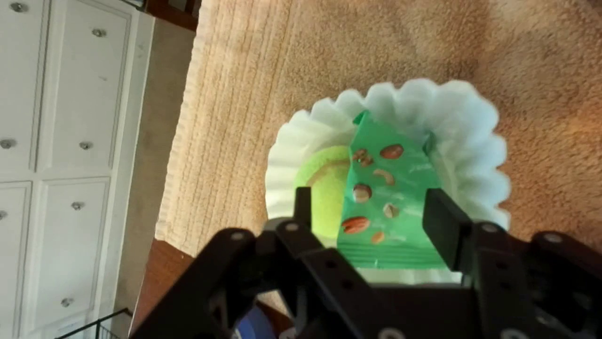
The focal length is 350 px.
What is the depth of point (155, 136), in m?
1.50
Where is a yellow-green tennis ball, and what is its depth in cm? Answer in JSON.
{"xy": [322, 172], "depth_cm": 21.8}
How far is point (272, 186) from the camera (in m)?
0.25
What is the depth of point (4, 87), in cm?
109.9
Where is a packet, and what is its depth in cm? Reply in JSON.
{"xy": [383, 241], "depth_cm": 17.8}
